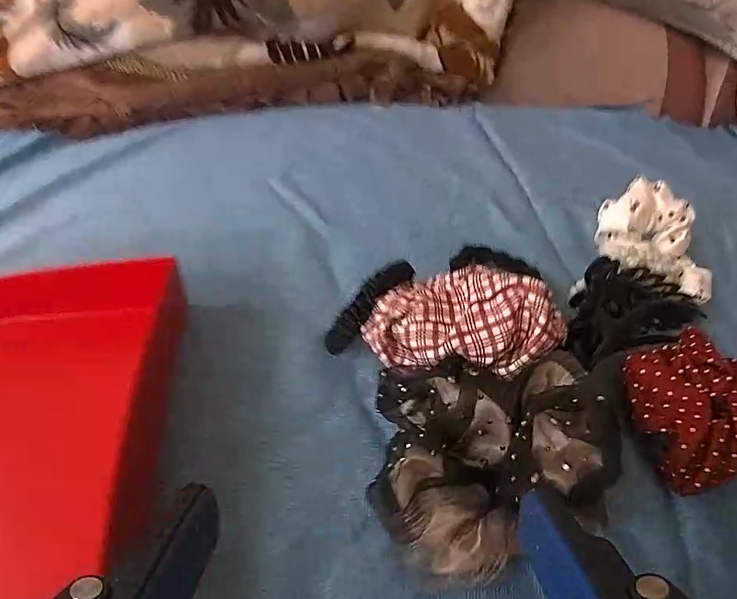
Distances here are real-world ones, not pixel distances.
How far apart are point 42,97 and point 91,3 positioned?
13.4cm

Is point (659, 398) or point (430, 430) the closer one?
point (430, 430)

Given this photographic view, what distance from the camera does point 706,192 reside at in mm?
376

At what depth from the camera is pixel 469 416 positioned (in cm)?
14.8

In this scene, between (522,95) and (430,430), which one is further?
(522,95)

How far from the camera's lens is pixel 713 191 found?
38.0 cm

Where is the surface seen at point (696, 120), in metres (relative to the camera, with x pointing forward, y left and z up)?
(0.538, -0.469, 0.279)

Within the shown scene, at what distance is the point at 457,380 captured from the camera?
15.5 centimetres

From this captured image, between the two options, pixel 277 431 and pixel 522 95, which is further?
pixel 522 95

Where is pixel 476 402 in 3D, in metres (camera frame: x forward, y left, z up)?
(0.150, -0.035, -0.033)

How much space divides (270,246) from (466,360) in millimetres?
165

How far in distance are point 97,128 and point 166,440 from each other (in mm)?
413

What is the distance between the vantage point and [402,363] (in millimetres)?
168

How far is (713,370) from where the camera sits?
0.19 meters

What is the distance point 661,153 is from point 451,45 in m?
0.25

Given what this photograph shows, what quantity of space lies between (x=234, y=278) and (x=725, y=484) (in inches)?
11.25

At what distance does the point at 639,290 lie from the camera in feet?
0.72

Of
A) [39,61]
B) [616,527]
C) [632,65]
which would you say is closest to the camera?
[616,527]

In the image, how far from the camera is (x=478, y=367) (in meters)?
0.16

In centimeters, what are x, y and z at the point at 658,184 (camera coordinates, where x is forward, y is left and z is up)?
(26.2, -18.6, 8.0)

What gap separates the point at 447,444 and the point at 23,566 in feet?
0.59

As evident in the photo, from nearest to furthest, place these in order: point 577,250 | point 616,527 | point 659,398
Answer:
1. point 616,527
2. point 659,398
3. point 577,250

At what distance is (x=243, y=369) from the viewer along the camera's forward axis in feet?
0.72
